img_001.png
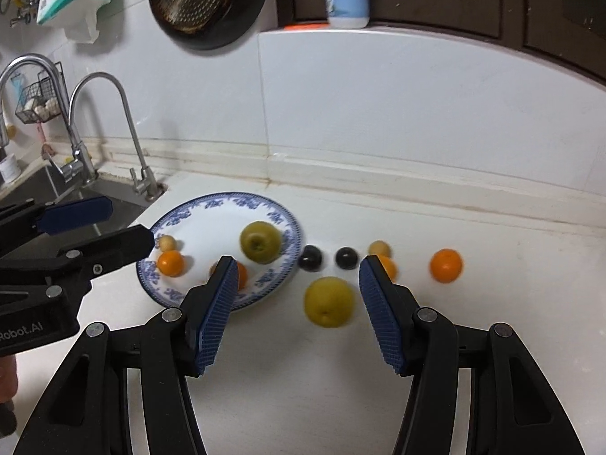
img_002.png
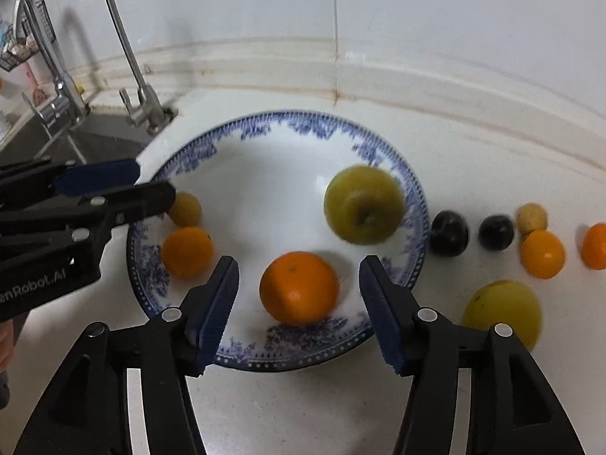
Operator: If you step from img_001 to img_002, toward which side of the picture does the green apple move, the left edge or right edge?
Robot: right edge
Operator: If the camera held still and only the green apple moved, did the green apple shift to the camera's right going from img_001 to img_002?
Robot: yes
